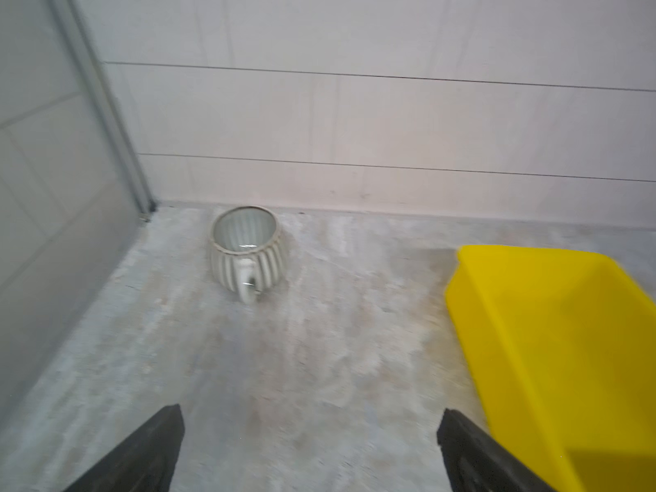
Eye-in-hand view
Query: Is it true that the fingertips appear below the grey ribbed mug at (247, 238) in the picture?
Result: yes
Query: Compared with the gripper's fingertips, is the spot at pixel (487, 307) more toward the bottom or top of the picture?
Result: top
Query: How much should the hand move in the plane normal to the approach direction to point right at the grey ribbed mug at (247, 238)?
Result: left 0.087 m; down 0.058 m
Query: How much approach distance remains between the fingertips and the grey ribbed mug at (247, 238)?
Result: approx. 0.276 m
